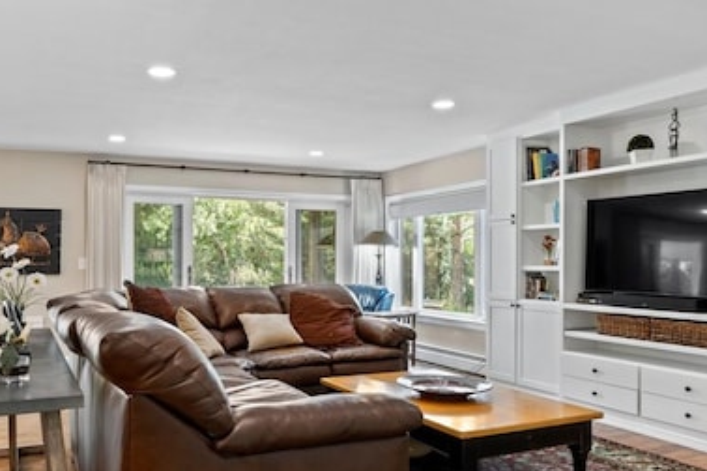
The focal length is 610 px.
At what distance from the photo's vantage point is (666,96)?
4.23 m

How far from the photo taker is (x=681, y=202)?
14.0 ft

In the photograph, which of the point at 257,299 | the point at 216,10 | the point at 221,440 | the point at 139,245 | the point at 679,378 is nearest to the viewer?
the point at 221,440

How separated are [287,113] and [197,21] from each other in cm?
189

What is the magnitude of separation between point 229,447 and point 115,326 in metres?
0.53

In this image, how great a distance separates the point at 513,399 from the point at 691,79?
2.33 m

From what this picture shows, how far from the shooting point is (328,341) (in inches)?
188

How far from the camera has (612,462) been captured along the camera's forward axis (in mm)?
3562

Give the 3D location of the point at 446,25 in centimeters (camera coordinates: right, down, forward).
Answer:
(44, -103, 309)

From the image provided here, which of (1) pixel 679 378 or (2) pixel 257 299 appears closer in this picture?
(1) pixel 679 378

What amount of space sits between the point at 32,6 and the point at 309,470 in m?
2.32

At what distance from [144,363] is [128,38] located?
6.64 feet

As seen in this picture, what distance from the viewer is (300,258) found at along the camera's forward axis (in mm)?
7606

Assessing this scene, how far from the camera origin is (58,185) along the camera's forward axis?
6176 millimetres

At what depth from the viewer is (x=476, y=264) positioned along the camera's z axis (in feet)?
22.1

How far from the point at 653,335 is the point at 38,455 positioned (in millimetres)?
3954

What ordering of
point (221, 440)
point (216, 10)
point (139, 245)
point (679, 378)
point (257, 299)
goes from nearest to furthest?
1. point (221, 440)
2. point (216, 10)
3. point (679, 378)
4. point (257, 299)
5. point (139, 245)

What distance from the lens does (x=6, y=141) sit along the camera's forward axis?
18.2 feet

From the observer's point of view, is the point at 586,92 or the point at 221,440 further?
the point at 586,92

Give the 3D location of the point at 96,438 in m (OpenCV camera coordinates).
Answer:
(-0.99, 0.78, 2.26)

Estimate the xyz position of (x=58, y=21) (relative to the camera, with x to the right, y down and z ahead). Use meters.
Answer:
(-1.42, -1.03, 2.84)

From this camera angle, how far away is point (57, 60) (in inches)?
134

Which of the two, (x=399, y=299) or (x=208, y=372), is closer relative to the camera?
(x=208, y=372)
